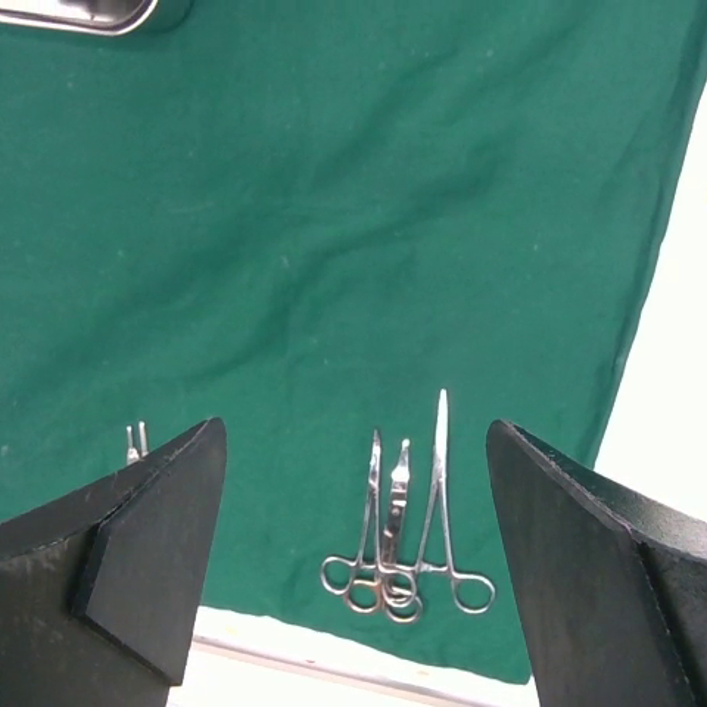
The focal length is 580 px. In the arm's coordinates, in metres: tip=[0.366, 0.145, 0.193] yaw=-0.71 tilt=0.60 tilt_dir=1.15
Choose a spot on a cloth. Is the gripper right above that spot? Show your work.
Cloth: at (287, 220)
Where the gripper would land: (422, 299)
Offset right in the picture ≈ -0.073 m
Offset up in the picture ≈ 0.042 m
Picture right, in the arm's axes = (cos(yaw), sin(yaw)) = (cos(-0.71), sin(-0.71)) = (0.758, -0.652)
Picture up, in the arm's axes = (-sin(yaw), cos(yaw)) = (0.652, 0.758)
Move = offset right · picture right + offset up · picture up = -0.073 · (0.758, -0.652) + 0.042 · (0.652, 0.758) = (-0.028, 0.079) m
New position = tip + move = (0.366, 0.145) + (-0.028, 0.079) = (0.338, 0.224) m
Distance to move = √((-0.028)² + 0.079²) = 0.084 m
Lined up (within 0.02 m)? 0.084 ≥ 0.02, so no
